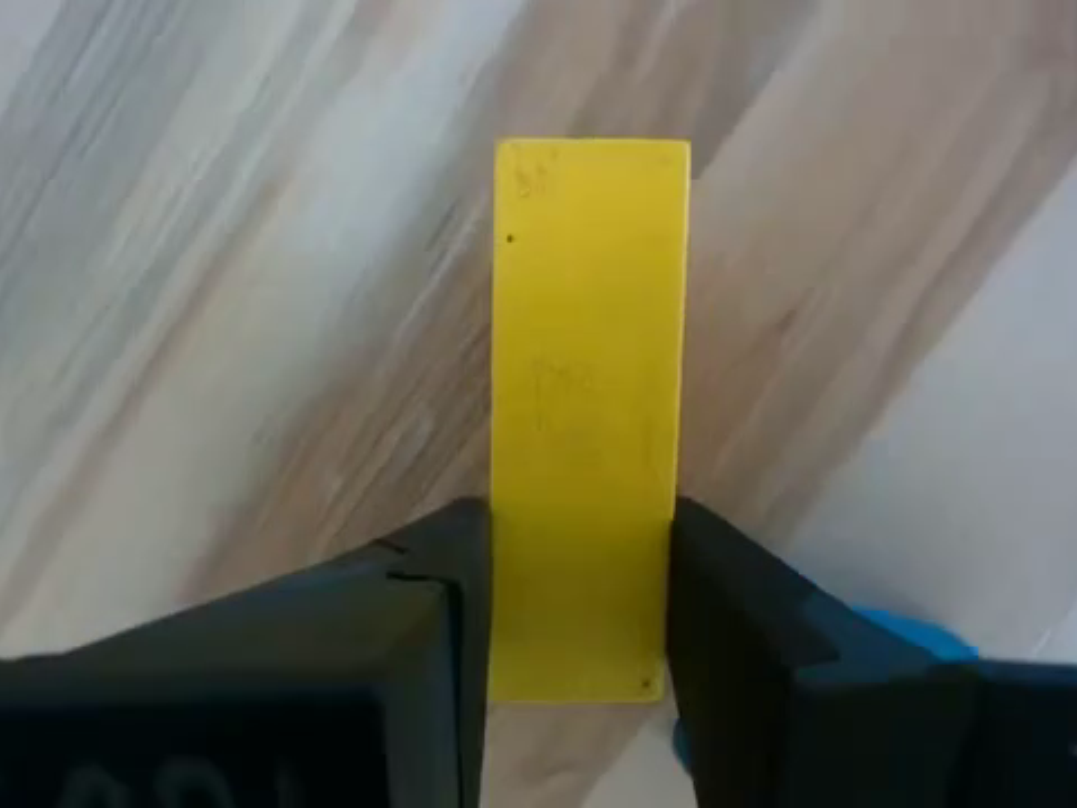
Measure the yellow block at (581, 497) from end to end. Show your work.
Real size ≈ 7.2 cm
Endpoints: (575, 700), (593, 139)
Apparent size = sqrt((593 - 575)^2 + (700 - 139)^2) = 561 px
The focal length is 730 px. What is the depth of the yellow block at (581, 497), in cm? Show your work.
Depth = focal length * real size / apparent size = 730 * 7.2 / 561 = 9.4 cm
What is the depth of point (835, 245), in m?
0.104
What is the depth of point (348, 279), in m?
0.106
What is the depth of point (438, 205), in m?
0.104
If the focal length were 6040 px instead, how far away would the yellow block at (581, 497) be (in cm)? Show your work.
Depth = focal length * real size / apparent size = 6040 * 7.2 / 561 = 77.5 cm
